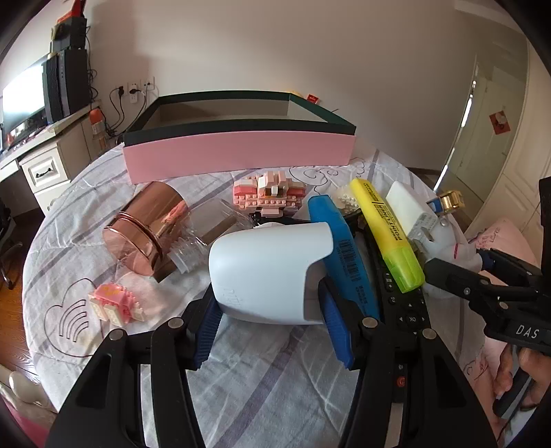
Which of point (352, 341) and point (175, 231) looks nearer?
point (352, 341)

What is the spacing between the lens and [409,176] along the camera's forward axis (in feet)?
0.939

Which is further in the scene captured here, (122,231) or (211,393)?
(122,231)

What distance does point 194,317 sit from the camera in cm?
8.0

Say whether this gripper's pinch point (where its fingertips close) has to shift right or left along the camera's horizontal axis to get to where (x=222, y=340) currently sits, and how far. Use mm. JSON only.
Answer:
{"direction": "left", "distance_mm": 26}

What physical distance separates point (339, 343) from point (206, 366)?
0.223ft

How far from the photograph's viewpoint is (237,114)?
39.0cm

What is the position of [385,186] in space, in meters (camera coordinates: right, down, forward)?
(0.153, -0.054, 0.249)

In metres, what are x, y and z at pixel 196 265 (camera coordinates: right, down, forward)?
(-0.048, 0.025, 0.132)

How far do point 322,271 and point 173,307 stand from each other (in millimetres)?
91

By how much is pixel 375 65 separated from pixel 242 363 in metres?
1.886

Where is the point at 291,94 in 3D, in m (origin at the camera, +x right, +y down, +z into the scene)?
(0.045, -0.280, 0.387)

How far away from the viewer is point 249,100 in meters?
0.379

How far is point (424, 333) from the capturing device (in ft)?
0.198

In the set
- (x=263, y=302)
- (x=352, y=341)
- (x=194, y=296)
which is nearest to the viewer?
(x=352, y=341)

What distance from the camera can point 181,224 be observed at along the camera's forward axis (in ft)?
0.452

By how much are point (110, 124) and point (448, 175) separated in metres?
3.916

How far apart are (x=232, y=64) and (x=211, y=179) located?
118.2 cm

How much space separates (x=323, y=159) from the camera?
0.260 m

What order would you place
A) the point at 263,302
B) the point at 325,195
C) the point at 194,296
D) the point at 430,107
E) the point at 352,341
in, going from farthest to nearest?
the point at 430,107 → the point at 325,195 → the point at 194,296 → the point at 263,302 → the point at 352,341

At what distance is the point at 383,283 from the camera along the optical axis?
0.124m

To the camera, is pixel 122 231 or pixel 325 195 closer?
pixel 122 231

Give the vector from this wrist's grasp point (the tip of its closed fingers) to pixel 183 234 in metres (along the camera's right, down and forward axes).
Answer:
(-0.057, -0.030, 0.001)

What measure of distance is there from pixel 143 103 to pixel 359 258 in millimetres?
1354

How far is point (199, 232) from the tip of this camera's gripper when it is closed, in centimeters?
5.8

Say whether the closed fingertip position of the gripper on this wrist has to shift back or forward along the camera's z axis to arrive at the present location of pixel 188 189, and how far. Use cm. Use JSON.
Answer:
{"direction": "forward", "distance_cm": 6.8}

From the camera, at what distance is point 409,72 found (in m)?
1.209
